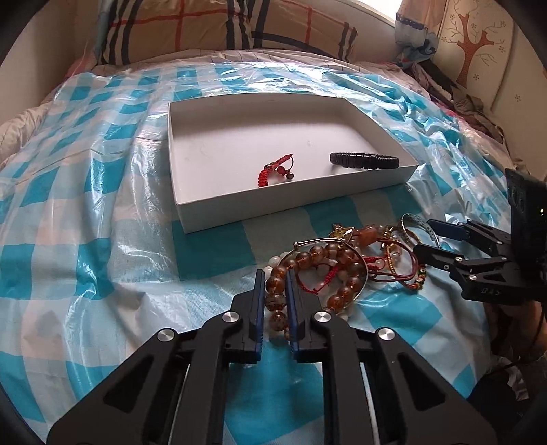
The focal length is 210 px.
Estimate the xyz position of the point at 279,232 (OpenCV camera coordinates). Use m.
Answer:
(0.006, 0.007, 0.168)

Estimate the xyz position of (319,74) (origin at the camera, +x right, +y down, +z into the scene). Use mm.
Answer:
(153, -485, 551)

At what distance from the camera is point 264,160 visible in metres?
0.222

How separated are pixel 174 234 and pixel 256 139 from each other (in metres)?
0.155

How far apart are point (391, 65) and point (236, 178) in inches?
54.09

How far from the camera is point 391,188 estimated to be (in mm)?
234

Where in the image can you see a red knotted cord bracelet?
[272, 167]

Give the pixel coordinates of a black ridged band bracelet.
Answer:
(363,160)

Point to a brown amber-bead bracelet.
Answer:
(314, 273)

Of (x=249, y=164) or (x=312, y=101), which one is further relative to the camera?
(x=312, y=101)

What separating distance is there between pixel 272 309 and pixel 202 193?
120 millimetres

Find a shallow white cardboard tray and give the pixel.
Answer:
[273, 209]

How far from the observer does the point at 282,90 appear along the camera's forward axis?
39.9 cm

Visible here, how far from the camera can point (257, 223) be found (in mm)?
169

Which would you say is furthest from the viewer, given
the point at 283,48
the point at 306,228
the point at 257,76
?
the point at 283,48

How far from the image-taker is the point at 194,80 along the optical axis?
418 mm

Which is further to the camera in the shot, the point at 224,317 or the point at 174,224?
the point at 174,224

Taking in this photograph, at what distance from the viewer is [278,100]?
27.4cm

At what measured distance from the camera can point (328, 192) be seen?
0.611 ft

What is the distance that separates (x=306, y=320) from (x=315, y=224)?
11.2cm

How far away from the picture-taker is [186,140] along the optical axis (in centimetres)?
22.3
